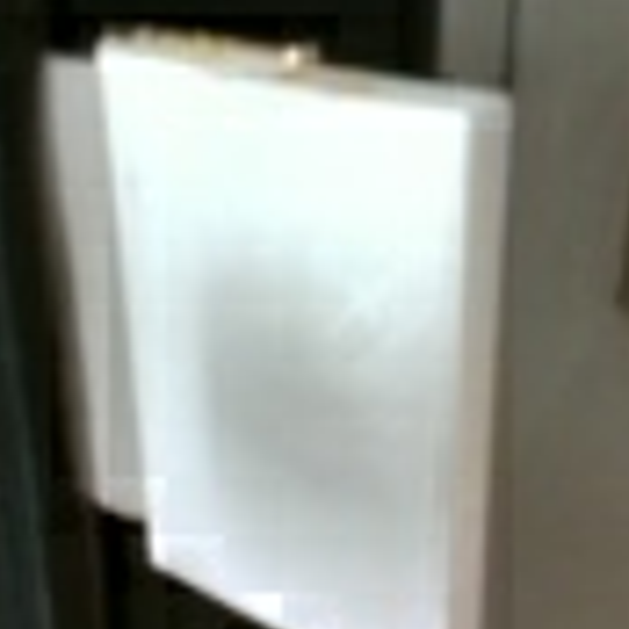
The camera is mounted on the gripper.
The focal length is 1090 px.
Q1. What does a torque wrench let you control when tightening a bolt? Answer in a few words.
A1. How much turning force is applied

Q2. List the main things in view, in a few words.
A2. A bright boxy object, a grey panel, a dark background

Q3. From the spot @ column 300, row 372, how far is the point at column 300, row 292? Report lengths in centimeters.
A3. 0.6 cm.

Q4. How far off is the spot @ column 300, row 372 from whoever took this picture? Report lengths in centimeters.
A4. 7.5 cm.

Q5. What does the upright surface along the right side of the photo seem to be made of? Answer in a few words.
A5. Possibly painted wood or metal; it's too blurry to be sure

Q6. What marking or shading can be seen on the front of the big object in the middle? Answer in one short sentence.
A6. It has a soft grey shadow over its middle and lower part, with no clear print or pattern.

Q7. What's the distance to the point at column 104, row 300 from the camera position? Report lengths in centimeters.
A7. 9.2 cm.

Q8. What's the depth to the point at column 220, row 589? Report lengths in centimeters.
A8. 8.9 cm.

